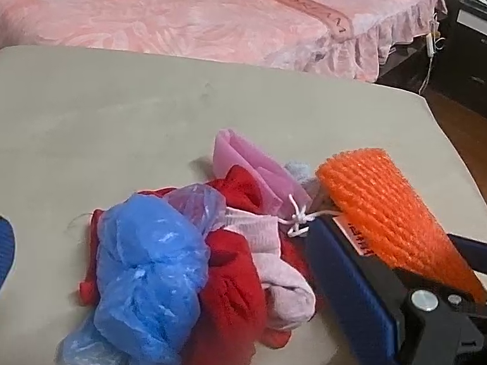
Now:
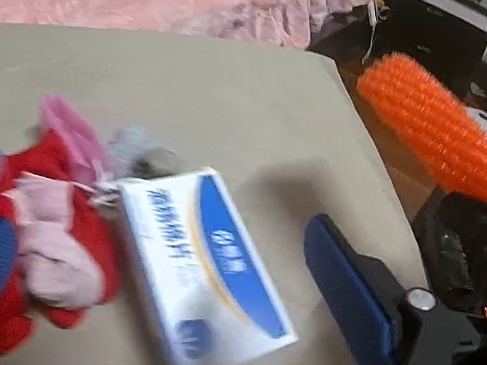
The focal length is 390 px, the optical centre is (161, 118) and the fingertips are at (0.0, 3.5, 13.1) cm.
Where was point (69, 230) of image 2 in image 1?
[284, 260]
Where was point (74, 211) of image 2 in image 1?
[280, 243]
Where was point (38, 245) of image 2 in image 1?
[269, 275]
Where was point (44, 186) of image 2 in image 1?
[255, 220]
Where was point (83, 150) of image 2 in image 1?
[272, 185]
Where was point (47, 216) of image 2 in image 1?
[265, 248]
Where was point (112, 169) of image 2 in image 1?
[303, 203]
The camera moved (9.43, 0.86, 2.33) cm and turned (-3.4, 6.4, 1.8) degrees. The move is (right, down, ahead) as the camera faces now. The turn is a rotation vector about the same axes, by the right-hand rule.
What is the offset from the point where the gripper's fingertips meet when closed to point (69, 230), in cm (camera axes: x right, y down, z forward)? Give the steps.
Match in image 1: (284, 260)
Lens distortion: too large to triangulate
Depth ≈ 19.2 cm
Right of the camera ≈ -4.8 cm
Down from the camera ≈ 5.8 cm
Offset = (right, down, depth) − fingertips = (-4.8, 5.8, 19.2) − (0.0, 3.5, 13.1) = (-4.8, 2.3, 6.1) cm
If I closed now, would that point be between the fingertips? no
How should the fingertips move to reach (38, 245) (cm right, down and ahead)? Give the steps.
Match in image 1: (269, 275)
Lens distortion: too large to triangulate
Depth ≈ 16.8 cm
Right of the camera ≈ -5.7 cm
Down from the camera ≈ 5.9 cm
Offset = (right, down, depth) − fingertips = (-5.7, 5.9, 16.8) − (0.0, 3.5, 13.1) = (-5.7, 2.4, 3.7) cm
If I closed now, would that point be between the fingertips? no
